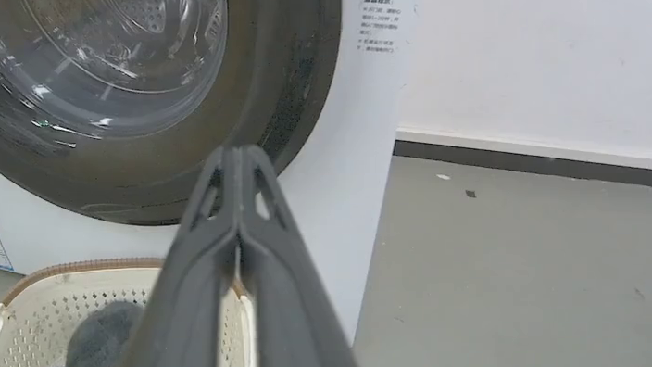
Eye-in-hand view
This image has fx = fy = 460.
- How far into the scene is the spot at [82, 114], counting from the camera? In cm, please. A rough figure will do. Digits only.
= 49
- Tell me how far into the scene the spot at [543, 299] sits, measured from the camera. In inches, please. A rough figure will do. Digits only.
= 32
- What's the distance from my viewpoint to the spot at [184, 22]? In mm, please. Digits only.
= 434
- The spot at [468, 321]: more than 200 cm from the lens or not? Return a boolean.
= False
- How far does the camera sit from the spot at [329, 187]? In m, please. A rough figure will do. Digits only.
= 0.49
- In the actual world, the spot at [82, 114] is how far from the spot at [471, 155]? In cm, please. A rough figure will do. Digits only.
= 81
